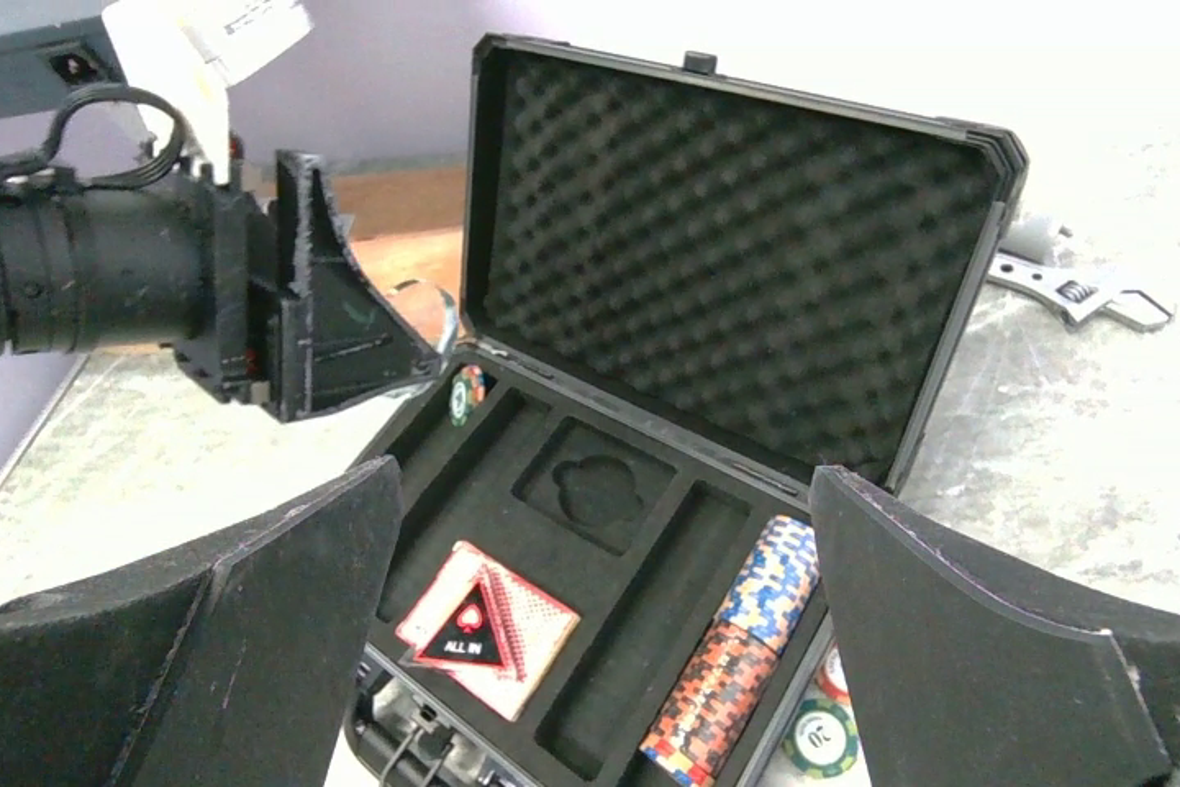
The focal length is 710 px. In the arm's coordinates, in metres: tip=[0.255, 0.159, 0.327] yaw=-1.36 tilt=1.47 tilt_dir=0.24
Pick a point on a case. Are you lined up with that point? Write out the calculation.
Case: at (735, 230)
Spot straight below the gripper: (746, 708)
Error right in the picture ~ 0.025 m
Error up in the picture ~ 0.243 m
Picture right, in the arm's axes = (cos(yaw), sin(yaw)) = (cos(-1.36), sin(-1.36)) = (0.209, -0.978)
Picture up, in the arm's axes = (-sin(yaw), cos(yaw)) = (0.978, 0.209)
Move = error right * picture right + error up * picture up = 0.025 * (0.209, -0.978) + 0.243 * (0.978, 0.209) = (0.243, 0.026) m
Target = tip + move = (0.255, 0.159) + (0.243, 0.026) = (0.498, 0.185) m
Distance to move = sqrt(0.243**2 + 0.026**2) = 0.244 m
Lined up (within 0.02 m)? 0.244 >= 0.02, so no
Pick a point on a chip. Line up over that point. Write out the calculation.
Chip: at (777, 577)
Spot straight below the gripper: (746, 708)
Error right in the picture ~ 0.024 m
Error up in the picture ~ 0.063 m
Picture right, in the arm's axes = (cos(yaw), sin(yaw)) = (cos(-1.36), sin(-1.36)) = (0.209, -0.978)
Picture up, in the arm's axes = (-sin(yaw), cos(yaw)) = (0.978, 0.209)
Move = error right * picture right + error up * picture up = 0.024 * (0.209, -0.978) + 0.063 * (0.978, 0.209) = (0.067, -0.010) m
Target = tip + move = (0.255, 0.159) + (0.067, -0.010) = (0.322, 0.149) m
Distance to move = sqrt(0.067**2 + (-0.010)**2) = 0.068 m
Lined up to begin with (within 0.02 m)? 0.068 >= 0.02, so no
